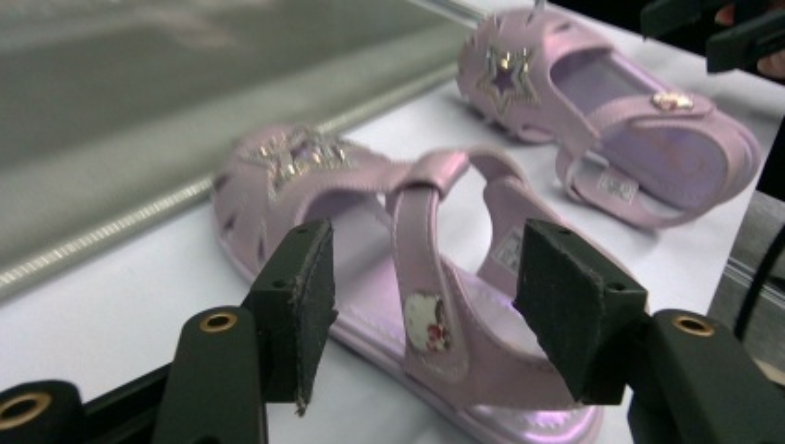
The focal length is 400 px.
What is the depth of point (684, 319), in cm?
6.5
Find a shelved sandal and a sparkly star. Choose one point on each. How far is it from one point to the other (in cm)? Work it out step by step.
Shelved sandal: pixel (428, 319), depth ≈ 9.5 cm
Sparkly star: pixel (506, 84), depth ≈ 23.4 cm
Difference across the image ≈ 11.9 cm
Depth difference = 23.4 − 9.5 = 13.9 cm
Distance = √(difference across the image² + depth difference²) = √(11.9² + 13.9²) = 18.3 cm
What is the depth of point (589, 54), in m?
0.230
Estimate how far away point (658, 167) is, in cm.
22.7
